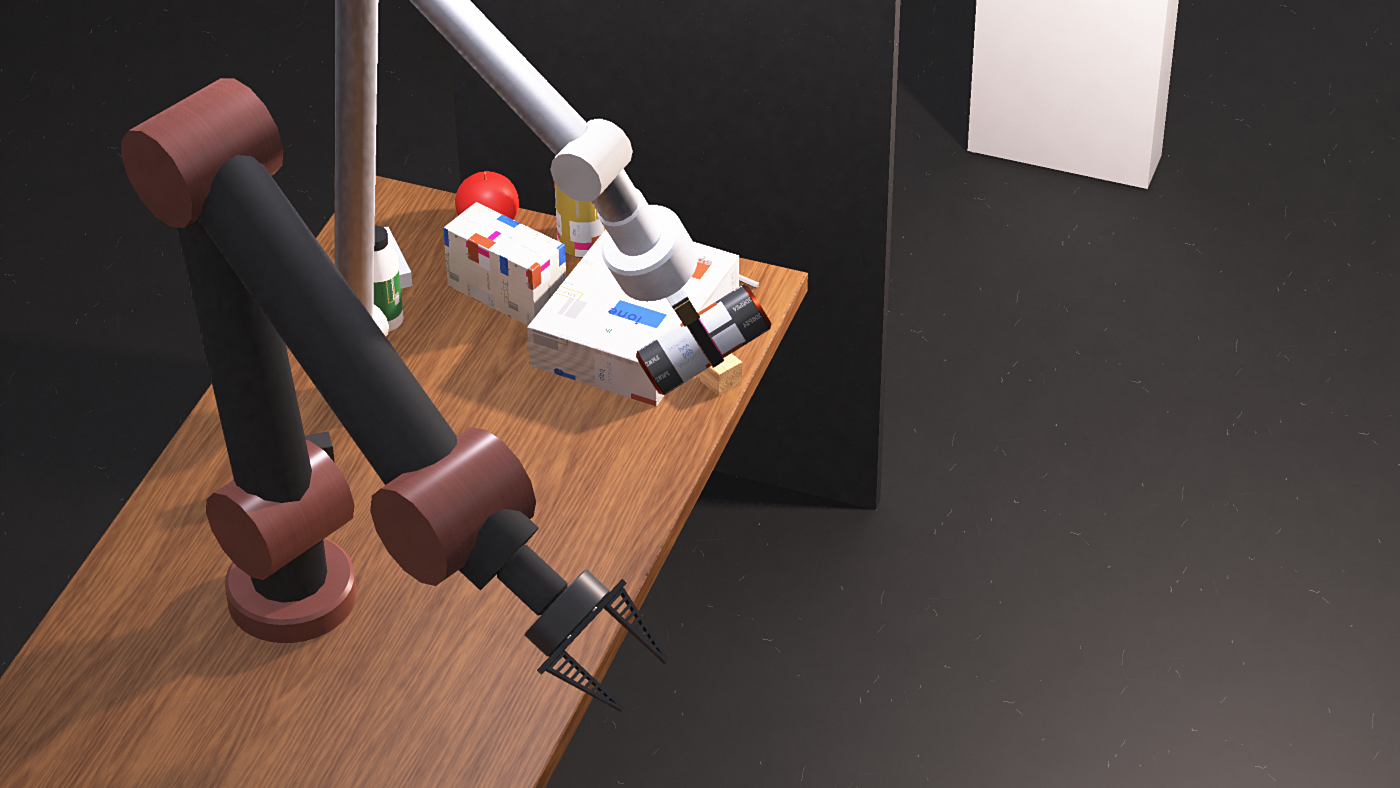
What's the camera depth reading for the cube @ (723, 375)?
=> About 3.53 meters
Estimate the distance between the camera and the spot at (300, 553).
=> About 3.21 meters
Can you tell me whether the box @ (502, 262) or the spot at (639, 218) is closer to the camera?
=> The spot at (639, 218)
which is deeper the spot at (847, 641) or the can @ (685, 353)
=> The spot at (847, 641)
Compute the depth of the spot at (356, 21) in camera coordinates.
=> About 3.15 meters
